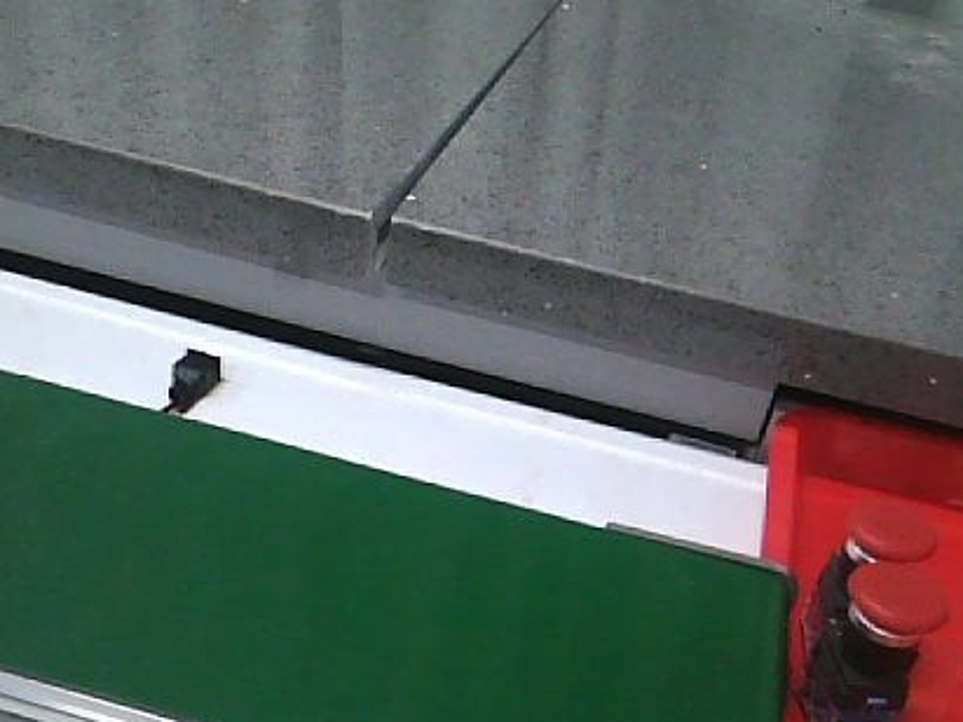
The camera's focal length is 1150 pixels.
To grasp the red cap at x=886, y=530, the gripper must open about 3.5 cm.
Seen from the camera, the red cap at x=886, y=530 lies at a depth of 47.4 cm.
